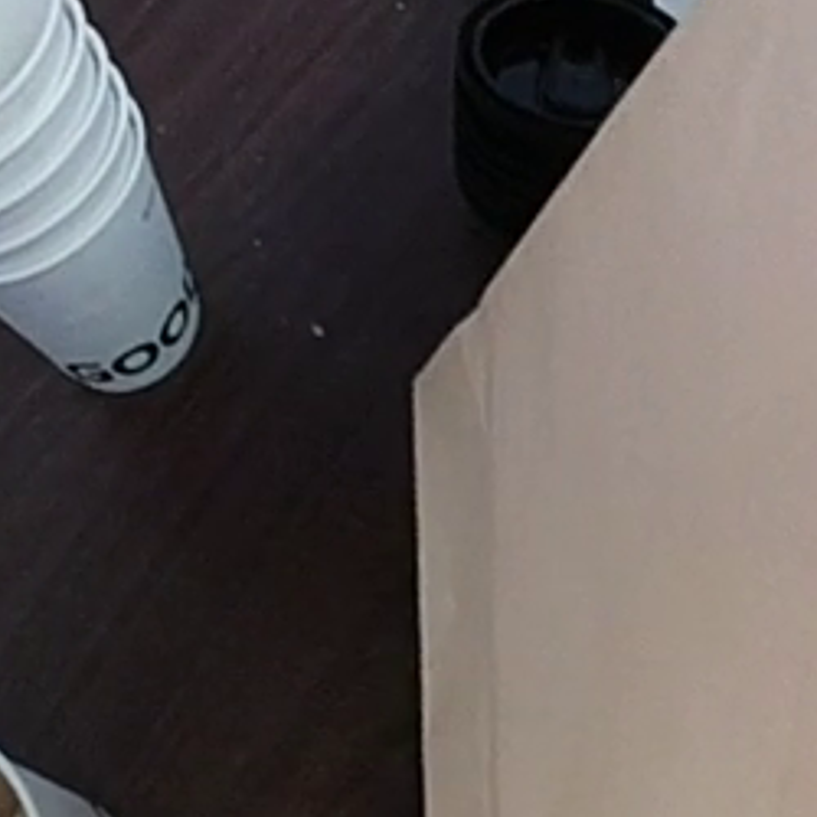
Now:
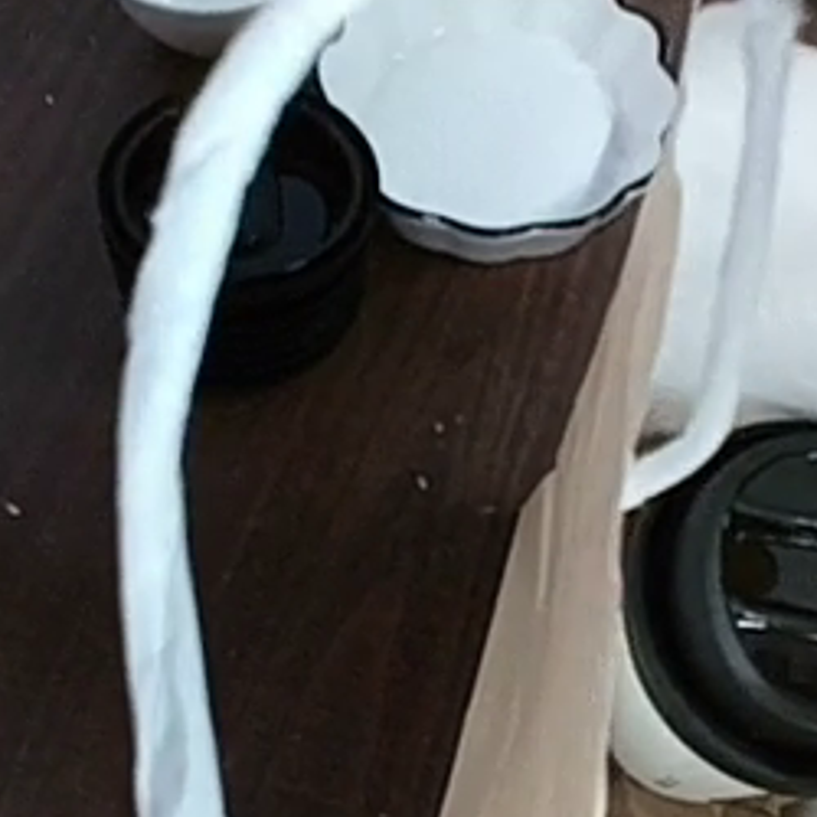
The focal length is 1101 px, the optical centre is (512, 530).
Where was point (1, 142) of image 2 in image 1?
[351, 32]
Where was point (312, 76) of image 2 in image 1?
[646, 3]
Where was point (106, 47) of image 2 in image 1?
out of view
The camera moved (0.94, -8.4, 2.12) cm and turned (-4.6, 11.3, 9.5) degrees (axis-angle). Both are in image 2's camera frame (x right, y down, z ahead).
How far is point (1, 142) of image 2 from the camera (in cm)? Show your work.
In image 1: (351, 32)
Lens distortion: too large to triangulate
Depth ≈ 41.2 cm
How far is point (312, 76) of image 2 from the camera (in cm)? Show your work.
In image 1: (646, 3)
Lens distortion: too large to triangulate
Depth ≈ 38.2 cm
